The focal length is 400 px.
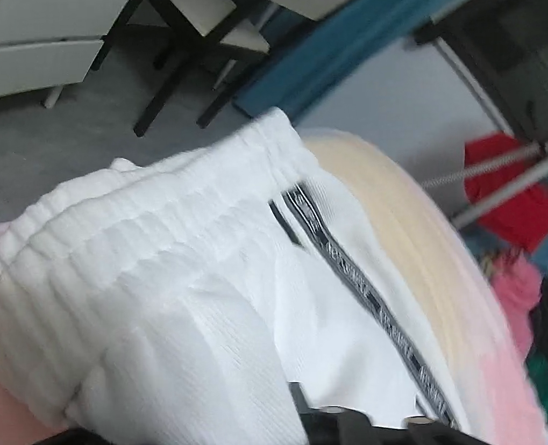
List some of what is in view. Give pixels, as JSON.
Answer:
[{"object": "chair", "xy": [215, 26]}]

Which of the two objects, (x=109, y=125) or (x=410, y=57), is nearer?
(x=109, y=125)

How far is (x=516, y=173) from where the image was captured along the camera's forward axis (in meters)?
1.216

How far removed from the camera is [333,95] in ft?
5.945

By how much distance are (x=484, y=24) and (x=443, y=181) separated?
772 millimetres

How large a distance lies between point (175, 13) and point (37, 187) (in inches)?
27.38

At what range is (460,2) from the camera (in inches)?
55.51

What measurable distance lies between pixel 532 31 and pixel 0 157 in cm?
202.6

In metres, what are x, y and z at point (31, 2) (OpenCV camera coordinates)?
(-0.495, -0.501, 0.668)

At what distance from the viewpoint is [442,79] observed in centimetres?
155.7

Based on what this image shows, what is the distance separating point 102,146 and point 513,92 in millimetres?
1626

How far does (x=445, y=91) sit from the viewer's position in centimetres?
156.5

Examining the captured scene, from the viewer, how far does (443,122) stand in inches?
63.04

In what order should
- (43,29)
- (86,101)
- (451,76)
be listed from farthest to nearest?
(451,76)
(86,101)
(43,29)

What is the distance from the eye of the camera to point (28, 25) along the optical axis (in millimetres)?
714

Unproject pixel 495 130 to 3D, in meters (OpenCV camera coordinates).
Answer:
(0.909, -0.419, 1.493)

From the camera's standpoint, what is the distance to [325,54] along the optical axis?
5.429ft

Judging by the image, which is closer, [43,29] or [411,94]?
[43,29]
